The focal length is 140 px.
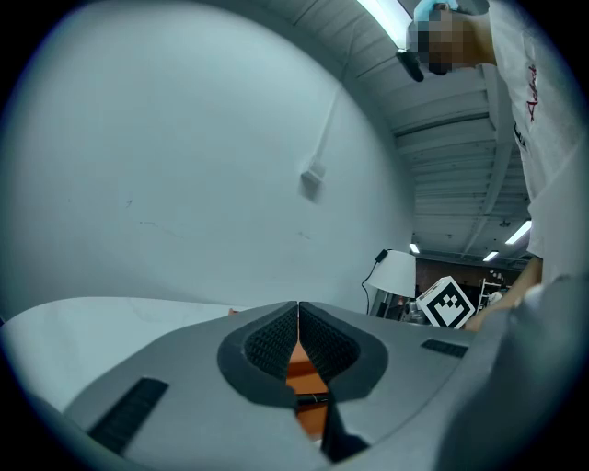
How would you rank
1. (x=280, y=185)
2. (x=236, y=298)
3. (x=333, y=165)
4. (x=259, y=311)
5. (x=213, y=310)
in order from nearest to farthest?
(x=259, y=311) < (x=213, y=310) < (x=236, y=298) < (x=280, y=185) < (x=333, y=165)

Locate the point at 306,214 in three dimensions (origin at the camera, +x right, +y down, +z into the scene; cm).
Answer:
(3.7, -7.7, 56.3)

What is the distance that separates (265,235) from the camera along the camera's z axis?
46.9 centimetres

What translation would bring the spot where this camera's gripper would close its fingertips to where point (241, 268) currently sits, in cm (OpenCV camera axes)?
(-18.8, 5.9, 31.8)

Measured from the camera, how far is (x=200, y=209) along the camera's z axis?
0.347 meters

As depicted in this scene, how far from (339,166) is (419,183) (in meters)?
2.200

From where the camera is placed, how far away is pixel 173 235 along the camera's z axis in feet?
1.014

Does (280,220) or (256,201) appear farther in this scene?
(280,220)

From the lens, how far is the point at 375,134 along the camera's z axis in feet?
3.026

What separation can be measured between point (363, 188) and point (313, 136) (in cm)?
46.4

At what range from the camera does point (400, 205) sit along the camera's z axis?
51.62 inches

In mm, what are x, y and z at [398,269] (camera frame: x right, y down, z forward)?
(404, 141, 471)

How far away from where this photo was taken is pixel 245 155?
0.406m

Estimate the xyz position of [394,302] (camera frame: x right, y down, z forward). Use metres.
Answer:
(0.954, 0.675, 1.121)

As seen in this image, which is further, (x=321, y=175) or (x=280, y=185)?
(x=321, y=175)

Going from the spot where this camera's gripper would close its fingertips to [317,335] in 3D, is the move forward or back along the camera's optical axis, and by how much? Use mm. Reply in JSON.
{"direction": "back", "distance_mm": 33}

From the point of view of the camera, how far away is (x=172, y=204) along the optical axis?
302mm

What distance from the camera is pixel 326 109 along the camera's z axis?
596 millimetres

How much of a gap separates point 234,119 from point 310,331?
22.71 inches

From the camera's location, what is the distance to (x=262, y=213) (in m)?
0.458

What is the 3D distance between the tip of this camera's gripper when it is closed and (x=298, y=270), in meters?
0.461

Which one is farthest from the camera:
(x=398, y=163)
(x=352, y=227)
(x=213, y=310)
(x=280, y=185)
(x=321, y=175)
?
(x=398, y=163)

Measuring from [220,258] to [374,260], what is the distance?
1.008 meters

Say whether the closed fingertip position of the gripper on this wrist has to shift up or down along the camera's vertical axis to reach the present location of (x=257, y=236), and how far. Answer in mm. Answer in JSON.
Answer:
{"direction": "up", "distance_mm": 43}

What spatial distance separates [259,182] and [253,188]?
3.1 centimetres

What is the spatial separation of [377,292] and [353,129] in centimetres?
129.2

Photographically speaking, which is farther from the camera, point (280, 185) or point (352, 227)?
point (352, 227)
